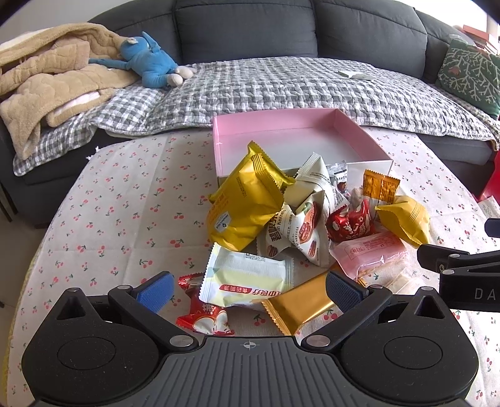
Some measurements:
Is the blue plush toy farther from the camera or closer to it than the gold snack packet seen at <249, 198>? farther
With the red packet seen at <205, 318> as the reference, is the pink box seen at <289, 135> to its left or right in the image? right
The pink box seen at <289, 135> doesn't move. Which way, right or left, does the blue plush toy need to travel in the image to reach it? right
Which side of the blue plush toy is the gold snack packet seen at <249, 198> on in the image, left or right? right
